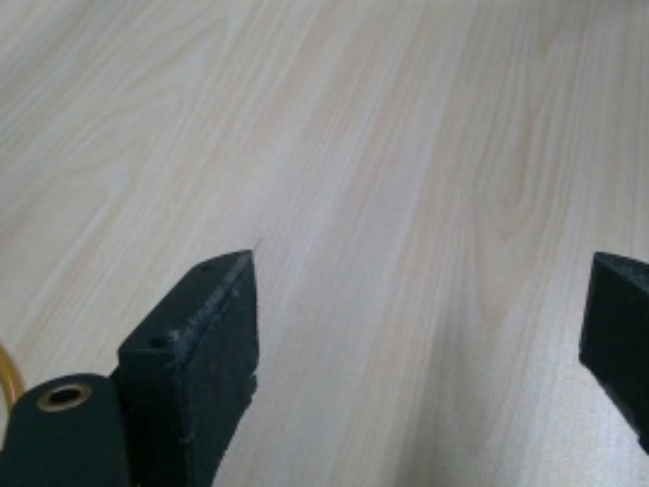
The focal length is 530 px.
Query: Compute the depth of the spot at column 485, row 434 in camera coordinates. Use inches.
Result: 6.1 in
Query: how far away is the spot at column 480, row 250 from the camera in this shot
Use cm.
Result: 19.3 cm
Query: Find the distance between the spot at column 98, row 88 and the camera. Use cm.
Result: 26.9 cm
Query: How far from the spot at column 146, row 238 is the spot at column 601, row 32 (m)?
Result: 0.243 m
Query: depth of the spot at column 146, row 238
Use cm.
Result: 21.2 cm
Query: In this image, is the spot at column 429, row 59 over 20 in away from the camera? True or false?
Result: False
